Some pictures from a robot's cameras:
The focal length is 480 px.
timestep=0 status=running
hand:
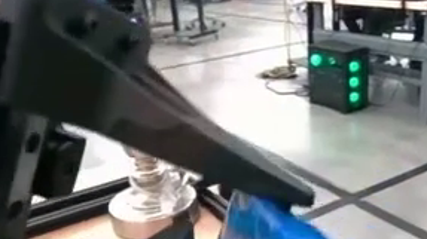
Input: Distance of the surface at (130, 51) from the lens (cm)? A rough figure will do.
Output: Its depth is about 15 centimetres.
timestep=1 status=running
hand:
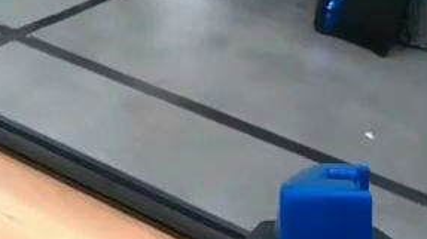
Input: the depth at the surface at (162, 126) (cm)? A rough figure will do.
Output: Estimated at 189 centimetres.
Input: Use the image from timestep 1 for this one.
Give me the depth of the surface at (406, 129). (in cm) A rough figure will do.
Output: It's roughly 207 centimetres from the lens.
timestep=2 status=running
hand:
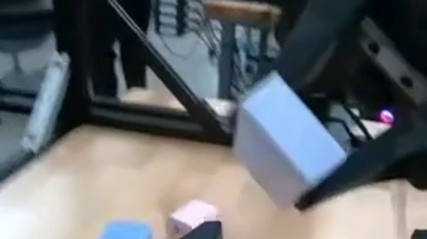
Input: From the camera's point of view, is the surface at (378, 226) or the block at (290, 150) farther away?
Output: The surface at (378, 226) is the farther one.
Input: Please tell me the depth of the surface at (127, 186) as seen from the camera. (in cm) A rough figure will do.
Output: That's 61 centimetres.
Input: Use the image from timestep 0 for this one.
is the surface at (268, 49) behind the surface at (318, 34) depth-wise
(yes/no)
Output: Yes
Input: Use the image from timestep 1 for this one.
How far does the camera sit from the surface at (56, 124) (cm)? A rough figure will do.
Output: Maybe 182 centimetres.
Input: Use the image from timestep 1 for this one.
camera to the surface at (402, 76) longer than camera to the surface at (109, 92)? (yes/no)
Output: Yes
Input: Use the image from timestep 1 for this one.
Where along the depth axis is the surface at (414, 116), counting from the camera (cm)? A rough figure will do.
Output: Close to 217 centimetres.
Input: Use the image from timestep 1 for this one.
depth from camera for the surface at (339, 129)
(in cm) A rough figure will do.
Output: The camera is 201 centimetres from the surface at (339, 129).
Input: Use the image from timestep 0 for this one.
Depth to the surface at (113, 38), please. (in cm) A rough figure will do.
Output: Maybe 14 centimetres.
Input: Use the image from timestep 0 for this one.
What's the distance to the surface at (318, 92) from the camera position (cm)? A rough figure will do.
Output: I'd estimate 389 centimetres.
